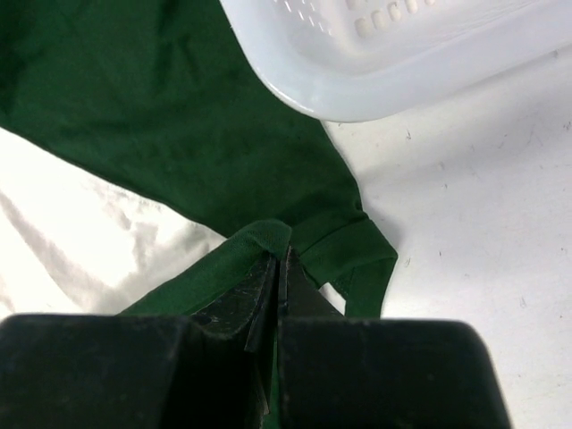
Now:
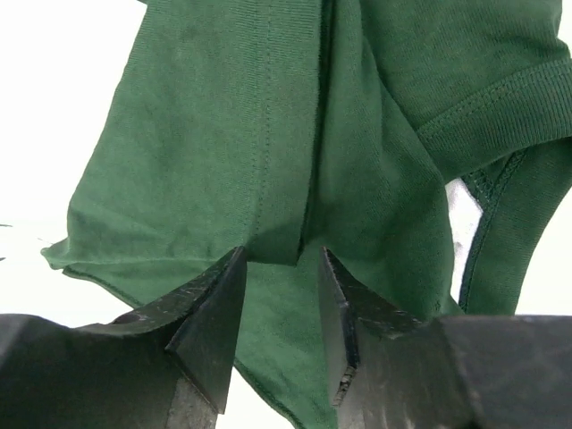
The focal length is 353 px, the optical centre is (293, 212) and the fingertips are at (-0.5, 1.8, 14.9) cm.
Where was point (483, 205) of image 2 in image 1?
[345, 296]
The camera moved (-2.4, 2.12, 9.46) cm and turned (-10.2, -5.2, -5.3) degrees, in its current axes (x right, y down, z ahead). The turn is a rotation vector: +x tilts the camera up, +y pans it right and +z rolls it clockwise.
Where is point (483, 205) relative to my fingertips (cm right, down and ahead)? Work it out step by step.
In image 1: (345, 296)
Lens distortion: small
Without the rotation = (345, 296) rotated by (10.2, 5.2, 5.3) degrees = (371, 238)
Disparity in x = 371 - 483 = -112 px
Pixels from centre = 371 - 293 = 78 px
Depth = (focal length * move right - pixels from centre * move ahead) / disparity = (353 * (-2.4) - 78 * 9.46) / (-112) = (-847.2 - 737.88) / (-112) = -1585.08 / (-112) = 14.2 cm
Right of the camera = (x - centre x) * depth / focal length = (483 - 293) * 14.2 / 353 = 7.6 cm
Down from the camera = (y - centre y) * depth / focal length = (205 - 212) * 14.2 / 353 = -0.3 cm
Offset = (right, down, depth) - fingertips = (7.6, -0.3, 14.2) - (-0.5, 1.8, 14.9) = (8.1, -2.1, -0.7) cm
Between the fingers? no
